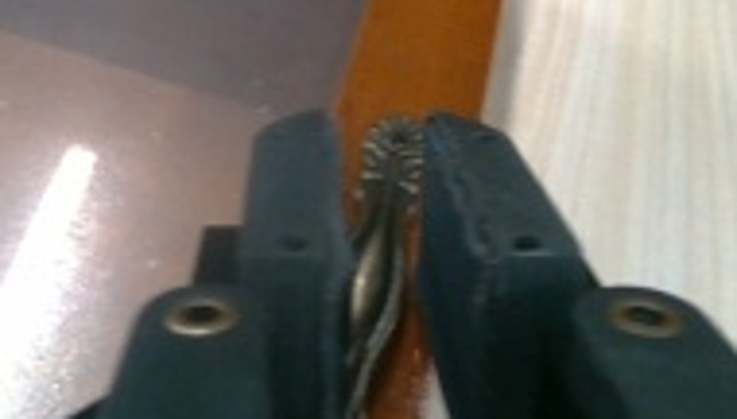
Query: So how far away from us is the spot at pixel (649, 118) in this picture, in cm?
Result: 22.4 centimeters
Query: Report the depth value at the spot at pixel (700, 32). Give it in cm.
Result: 24.3 centimeters
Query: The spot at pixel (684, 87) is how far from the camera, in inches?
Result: 9.1 inches
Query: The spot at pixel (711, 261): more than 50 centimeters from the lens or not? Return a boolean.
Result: false
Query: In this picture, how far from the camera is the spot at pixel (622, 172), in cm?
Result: 21.3 centimeters
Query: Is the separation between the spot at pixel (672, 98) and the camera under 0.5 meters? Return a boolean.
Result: true
